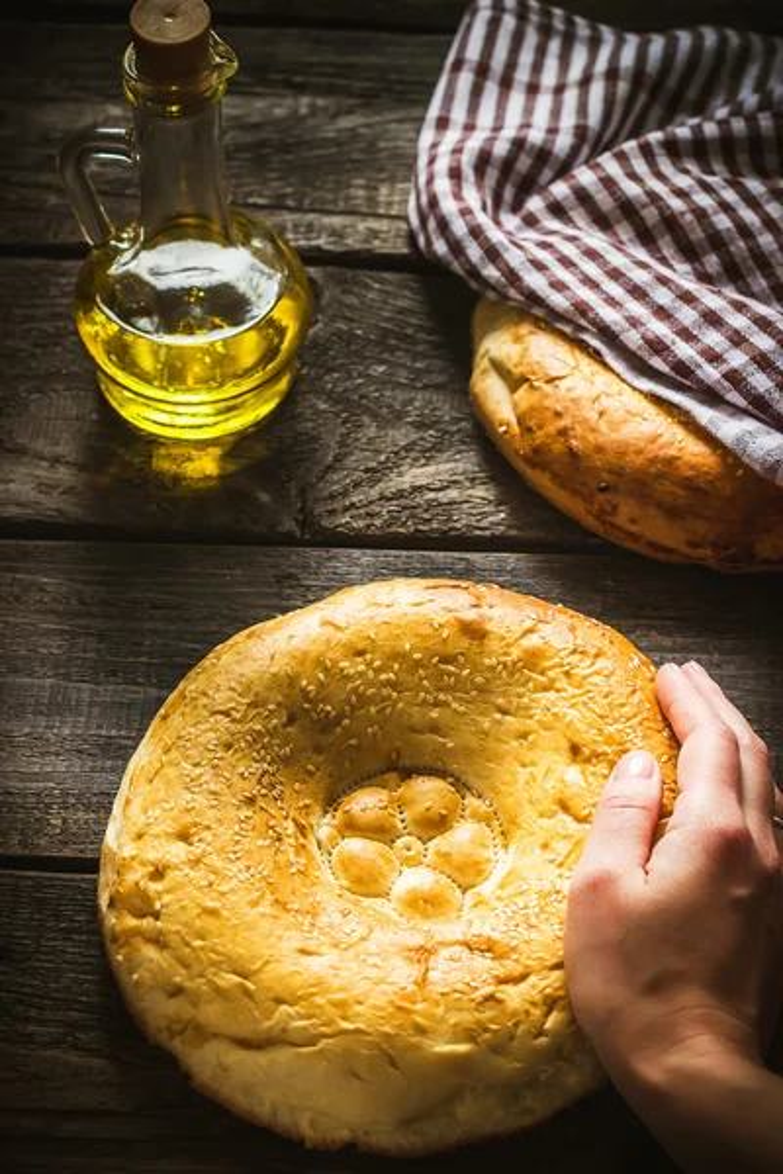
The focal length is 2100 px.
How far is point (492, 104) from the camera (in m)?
0.989
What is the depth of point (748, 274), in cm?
91.4
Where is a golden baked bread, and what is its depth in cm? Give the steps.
Location: (374, 861)
Opposite edges: (257, 1120), (496, 587)
Size in the image = √((496 - 257)² + (1120 - 587)²) = 584 px
Real size ≈ 21.5 cm
Depth = focal length · real size / size in the image = 2100 · 21.5 / 584 = 77.3 cm
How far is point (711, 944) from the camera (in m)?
0.730
